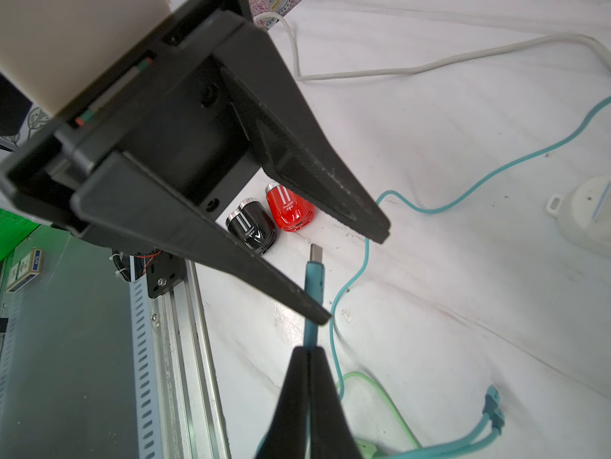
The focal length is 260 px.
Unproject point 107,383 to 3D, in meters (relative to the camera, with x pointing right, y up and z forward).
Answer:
(-0.297, -0.215, 0.396)

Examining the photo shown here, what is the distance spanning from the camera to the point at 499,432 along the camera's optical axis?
7.96 inches

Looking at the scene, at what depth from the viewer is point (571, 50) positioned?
259 millimetres

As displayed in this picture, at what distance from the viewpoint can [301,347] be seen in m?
0.094

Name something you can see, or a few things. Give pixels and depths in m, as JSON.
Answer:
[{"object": "teal plug", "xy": [315, 273], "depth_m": 0.096}]

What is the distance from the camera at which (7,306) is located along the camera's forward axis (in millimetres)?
604

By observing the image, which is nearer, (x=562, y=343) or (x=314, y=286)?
(x=314, y=286)

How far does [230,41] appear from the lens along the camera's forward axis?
3.06 inches

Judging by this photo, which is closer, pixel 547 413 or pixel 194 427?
pixel 547 413

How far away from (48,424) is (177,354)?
27.5 centimetres

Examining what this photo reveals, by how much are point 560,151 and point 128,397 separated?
583mm

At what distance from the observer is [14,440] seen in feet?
1.463

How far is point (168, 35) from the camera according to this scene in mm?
83

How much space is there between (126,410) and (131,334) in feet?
0.313

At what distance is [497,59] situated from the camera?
289 millimetres

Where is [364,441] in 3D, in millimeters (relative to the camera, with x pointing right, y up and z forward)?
(54, -178, 238)

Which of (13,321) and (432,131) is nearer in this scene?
(432,131)

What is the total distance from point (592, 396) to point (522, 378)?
3.9cm
